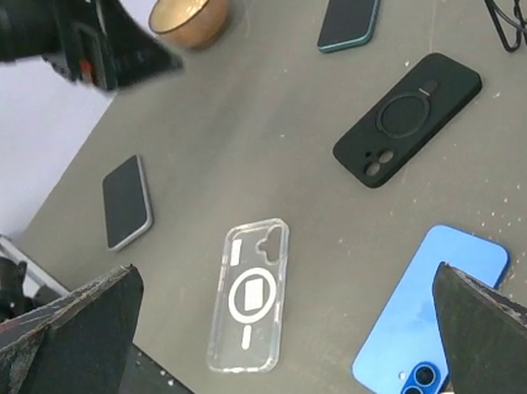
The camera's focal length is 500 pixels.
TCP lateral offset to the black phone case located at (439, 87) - 5.5 inches to the right
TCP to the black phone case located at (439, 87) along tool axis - 12.6 inches
